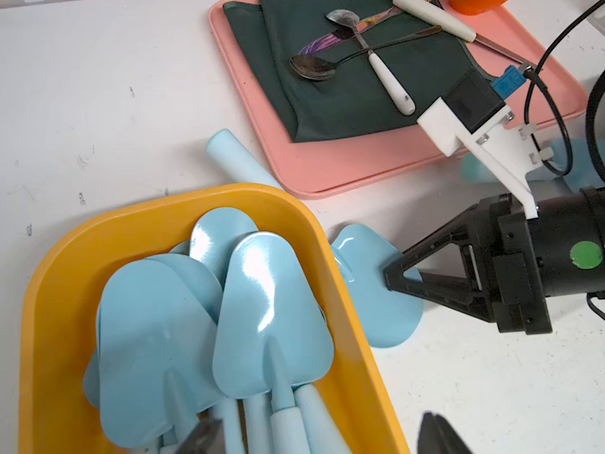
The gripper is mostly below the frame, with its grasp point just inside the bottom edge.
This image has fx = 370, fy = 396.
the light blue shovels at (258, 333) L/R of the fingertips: left
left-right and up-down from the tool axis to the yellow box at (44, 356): left by 14.0 centimeters, down by 5.5 centimeters
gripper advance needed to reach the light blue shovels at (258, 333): 10.8 centimeters
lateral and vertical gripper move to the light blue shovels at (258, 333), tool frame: left by 3.9 centimeters, down by 6.9 centimeters
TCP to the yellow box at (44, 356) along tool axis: 7.7 centimeters
